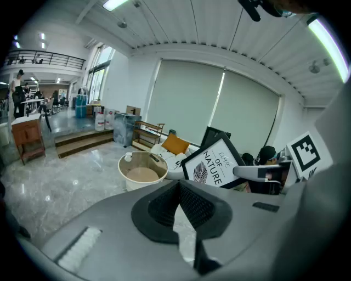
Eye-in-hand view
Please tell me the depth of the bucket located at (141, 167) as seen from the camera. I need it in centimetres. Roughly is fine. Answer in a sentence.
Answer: In camera coordinates, the bucket located at (141, 167) has a depth of 119 cm.
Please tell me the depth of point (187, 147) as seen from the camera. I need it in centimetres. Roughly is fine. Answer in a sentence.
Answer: In camera coordinates, point (187, 147) has a depth of 181 cm.
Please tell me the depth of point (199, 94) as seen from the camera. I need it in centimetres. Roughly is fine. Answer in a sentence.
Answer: In camera coordinates, point (199, 94) has a depth of 180 cm.
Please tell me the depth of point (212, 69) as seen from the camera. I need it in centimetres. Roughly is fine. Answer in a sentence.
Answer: In camera coordinates, point (212, 69) has a depth of 156 cm.
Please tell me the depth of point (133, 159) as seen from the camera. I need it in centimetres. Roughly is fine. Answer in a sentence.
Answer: In camera coordinates, point (133, 159) has a depth of 110 cm.
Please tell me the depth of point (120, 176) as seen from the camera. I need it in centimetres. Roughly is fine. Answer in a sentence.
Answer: In camera coordinates, point (120, 176) has a depth of 109 cm.
